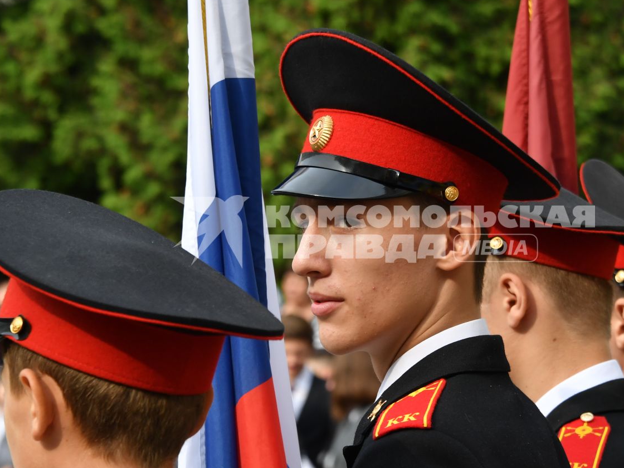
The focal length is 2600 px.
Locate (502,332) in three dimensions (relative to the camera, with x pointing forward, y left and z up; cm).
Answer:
(580, -42, -22)

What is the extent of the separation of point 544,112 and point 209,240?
1.75 m

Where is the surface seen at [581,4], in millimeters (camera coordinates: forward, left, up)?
(18954, -1969, 1677)

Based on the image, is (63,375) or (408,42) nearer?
(63,375)

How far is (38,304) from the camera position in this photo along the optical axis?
3664 millimetres

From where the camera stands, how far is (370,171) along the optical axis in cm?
462

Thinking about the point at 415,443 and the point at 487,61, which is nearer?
the point at 415,443

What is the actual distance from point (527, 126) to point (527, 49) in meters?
0.23

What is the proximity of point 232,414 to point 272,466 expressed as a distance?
7.4 inches

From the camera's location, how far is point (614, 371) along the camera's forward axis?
5.73 m

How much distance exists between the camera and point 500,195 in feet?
16.1

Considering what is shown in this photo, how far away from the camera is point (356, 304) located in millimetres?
4562

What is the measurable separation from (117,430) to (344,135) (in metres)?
1.27

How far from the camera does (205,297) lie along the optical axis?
11.9ft

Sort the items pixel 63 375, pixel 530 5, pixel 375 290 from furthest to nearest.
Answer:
1. pixel 530 5
2. pixel 375 290
3. pixel 63 375

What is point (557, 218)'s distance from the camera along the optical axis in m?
5.65

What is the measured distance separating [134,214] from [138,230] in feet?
56.8

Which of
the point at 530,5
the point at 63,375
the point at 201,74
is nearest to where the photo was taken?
the point at 63,375

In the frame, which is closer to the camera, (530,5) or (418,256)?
(418,256)

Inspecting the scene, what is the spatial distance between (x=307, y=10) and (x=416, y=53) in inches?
49.2

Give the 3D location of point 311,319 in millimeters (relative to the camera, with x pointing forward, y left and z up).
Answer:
(15834, 2, -520)

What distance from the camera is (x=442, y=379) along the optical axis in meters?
4.43

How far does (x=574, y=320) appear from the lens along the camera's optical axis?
5741mm
